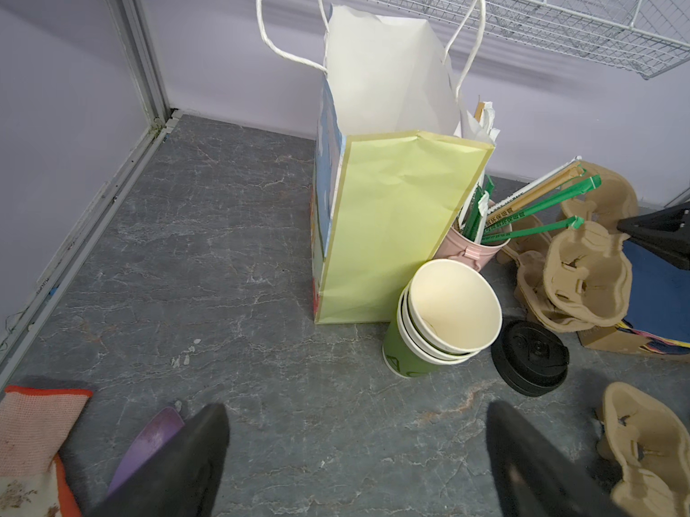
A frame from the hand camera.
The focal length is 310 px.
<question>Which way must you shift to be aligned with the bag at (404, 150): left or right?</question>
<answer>Right.</answer>
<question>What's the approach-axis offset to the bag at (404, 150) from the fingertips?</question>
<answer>About 15.3 cm.</answer>
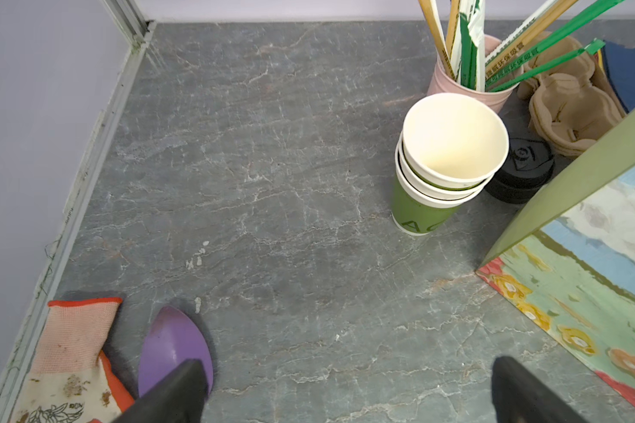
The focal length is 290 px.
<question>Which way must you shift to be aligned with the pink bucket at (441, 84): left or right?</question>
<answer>Right.</answer>
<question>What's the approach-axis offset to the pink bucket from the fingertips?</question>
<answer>About 29.2 cm.</answer>
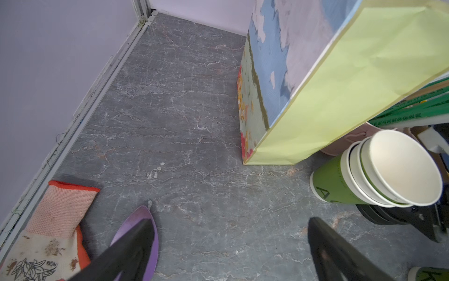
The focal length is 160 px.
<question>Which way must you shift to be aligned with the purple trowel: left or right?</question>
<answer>Left.</answer>
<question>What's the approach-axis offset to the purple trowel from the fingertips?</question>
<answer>About 11.1 cm.</answer>
